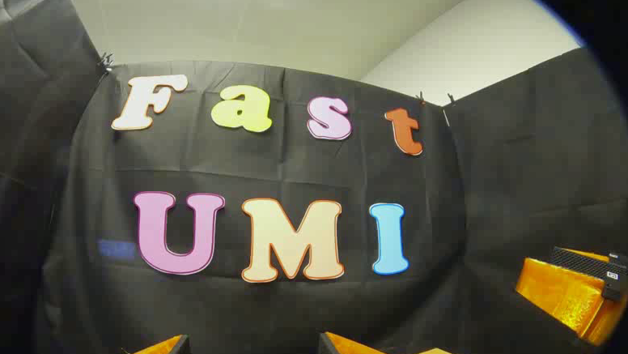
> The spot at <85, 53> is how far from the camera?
Approx. 60.8 cm.
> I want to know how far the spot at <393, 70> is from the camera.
Approx. 206.8 cm.
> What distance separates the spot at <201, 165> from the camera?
Approx. 80.5 cm.
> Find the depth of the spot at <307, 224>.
Approx. 81.1 cm.
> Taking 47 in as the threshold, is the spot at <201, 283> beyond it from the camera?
No.
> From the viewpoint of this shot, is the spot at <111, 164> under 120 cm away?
Yes.
